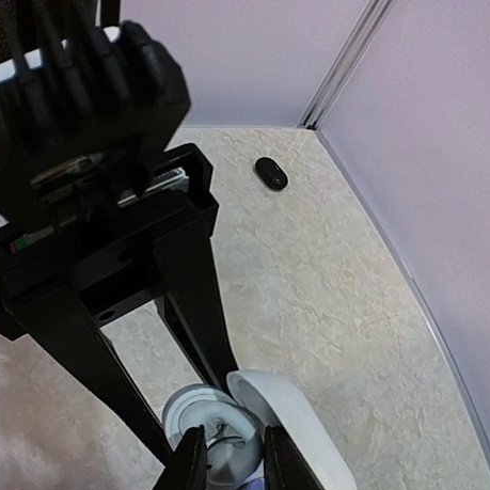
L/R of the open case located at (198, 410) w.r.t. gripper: Left.
